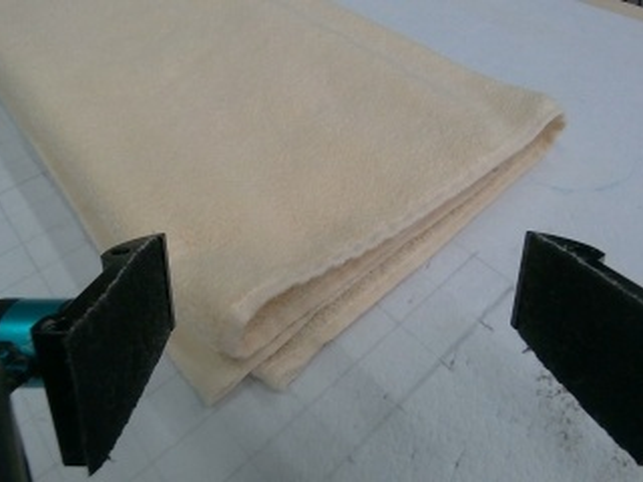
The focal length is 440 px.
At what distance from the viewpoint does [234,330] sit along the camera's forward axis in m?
0.132

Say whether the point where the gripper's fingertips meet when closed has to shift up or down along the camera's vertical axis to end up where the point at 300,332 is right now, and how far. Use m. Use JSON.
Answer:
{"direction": "down", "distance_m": 0.027}

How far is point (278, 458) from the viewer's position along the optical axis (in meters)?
0.135

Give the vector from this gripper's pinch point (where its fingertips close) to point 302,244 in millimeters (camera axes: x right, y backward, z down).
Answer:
(-9, -47, -5)

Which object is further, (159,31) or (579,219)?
(159,31)

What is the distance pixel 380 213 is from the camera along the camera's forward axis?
0.170 metres

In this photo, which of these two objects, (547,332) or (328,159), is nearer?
(547,332)

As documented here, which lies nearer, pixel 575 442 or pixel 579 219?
pixel 575 442

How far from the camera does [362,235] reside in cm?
15.9

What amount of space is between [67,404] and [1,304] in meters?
0.025

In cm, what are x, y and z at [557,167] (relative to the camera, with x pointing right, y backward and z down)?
(11.8, -22.5, -3.7)

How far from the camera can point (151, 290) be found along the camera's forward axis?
0.293 feet

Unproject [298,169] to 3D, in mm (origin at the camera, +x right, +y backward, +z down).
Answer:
(-10, -185, -30)

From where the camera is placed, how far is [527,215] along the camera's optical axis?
0.205 m

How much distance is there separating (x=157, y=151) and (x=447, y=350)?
14.5 cm

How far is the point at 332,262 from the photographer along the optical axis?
0.149m

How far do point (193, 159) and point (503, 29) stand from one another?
0.248 meters

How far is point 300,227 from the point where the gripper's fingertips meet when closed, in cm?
5.5

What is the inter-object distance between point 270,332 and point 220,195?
0.061m

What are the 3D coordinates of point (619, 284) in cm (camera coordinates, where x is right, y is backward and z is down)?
(5.1, -7.7, 0.7)

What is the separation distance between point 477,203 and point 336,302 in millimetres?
86

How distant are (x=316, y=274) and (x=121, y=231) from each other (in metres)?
0.079

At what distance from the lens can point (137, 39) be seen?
250mm

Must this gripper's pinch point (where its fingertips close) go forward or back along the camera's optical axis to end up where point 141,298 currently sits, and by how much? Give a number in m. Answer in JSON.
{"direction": "back", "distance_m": 0.028}

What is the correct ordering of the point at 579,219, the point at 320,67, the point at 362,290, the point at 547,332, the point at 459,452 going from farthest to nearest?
the point at 320,67 → the point at 579,219 → the point at 362,290 → the point at 459,452 → the point at 547,332

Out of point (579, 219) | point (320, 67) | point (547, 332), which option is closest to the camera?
point (547, 332)

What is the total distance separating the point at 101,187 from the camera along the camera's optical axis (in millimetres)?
176
